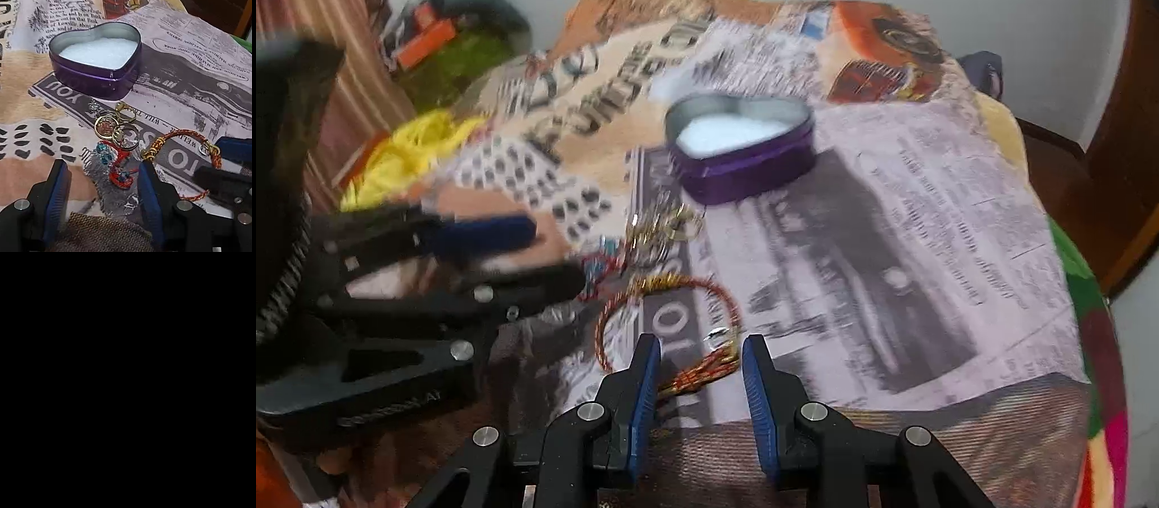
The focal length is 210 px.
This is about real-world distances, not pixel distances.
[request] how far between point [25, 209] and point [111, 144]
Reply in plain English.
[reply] It comes to 3.8 in.
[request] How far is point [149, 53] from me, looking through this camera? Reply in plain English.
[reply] About 9.5 in.
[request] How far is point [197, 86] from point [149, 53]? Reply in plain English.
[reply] approx 3.0 in
